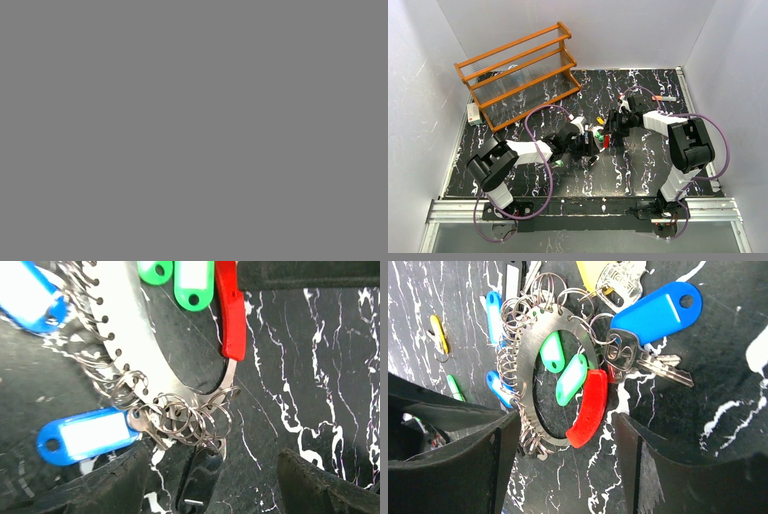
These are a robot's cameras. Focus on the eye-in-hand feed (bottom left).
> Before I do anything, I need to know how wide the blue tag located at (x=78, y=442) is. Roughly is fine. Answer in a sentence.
I'd estimate 0.02 metres.
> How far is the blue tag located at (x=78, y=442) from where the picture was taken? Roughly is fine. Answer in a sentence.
Its depth is about 0.14 metres.
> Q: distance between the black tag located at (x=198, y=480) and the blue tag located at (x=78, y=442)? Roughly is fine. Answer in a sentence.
That's roughly 0.08 metres.
